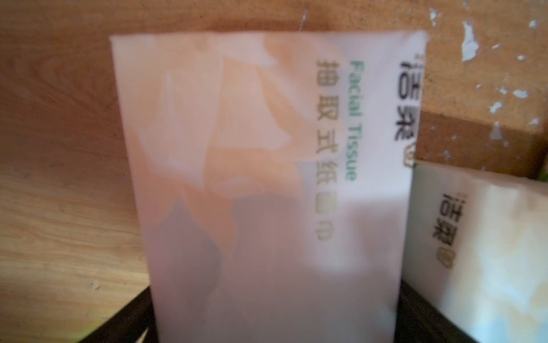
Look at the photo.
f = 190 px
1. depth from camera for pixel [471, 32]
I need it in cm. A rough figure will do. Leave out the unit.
10
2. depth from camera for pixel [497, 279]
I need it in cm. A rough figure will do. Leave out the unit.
7
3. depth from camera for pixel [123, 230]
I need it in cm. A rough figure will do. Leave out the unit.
11
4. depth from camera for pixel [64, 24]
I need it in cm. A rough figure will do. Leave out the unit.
9
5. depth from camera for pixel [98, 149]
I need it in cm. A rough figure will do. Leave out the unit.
10
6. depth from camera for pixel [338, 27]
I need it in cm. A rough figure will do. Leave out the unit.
10
